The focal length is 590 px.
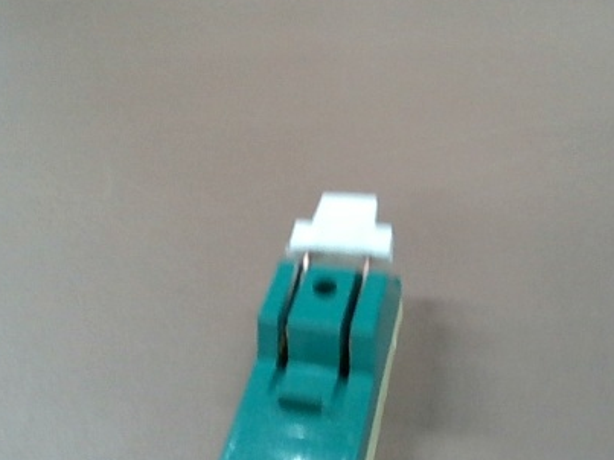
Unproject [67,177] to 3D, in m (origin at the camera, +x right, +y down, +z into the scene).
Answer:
(-0.141, -0.030, 0.357)

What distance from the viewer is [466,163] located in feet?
1.04

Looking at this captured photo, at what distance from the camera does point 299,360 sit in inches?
7.85

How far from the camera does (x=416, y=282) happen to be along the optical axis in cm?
26.3

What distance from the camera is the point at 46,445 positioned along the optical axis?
0.23 meters

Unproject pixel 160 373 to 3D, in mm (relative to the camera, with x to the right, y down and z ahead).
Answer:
(-61, 61, 246)

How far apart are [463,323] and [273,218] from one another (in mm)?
113

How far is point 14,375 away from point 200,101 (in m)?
0.21

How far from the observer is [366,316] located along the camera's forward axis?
0.19m

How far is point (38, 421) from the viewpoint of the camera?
237mm

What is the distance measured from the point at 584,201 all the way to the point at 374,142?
0.388 feet

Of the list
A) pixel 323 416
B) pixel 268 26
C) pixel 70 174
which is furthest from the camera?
pixel 268 26

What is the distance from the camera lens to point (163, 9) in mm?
510

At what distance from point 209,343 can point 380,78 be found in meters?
0.22

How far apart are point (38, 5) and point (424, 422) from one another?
519 millimetres

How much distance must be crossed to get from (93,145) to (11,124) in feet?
0.24

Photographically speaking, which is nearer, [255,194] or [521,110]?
[255,194]

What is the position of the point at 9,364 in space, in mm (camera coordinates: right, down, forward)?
(-131, 60, 260)

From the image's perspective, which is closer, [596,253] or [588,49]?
[596,253]

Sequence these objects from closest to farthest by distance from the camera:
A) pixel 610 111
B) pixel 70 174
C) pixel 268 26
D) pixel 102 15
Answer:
pixel 610 111 → pixel 70 174 → pixel 268 26 → pixel 102 15

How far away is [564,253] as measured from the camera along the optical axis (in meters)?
0.26

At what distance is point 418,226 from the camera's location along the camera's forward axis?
28.9 centimetres

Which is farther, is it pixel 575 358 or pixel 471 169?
pixel 471 169
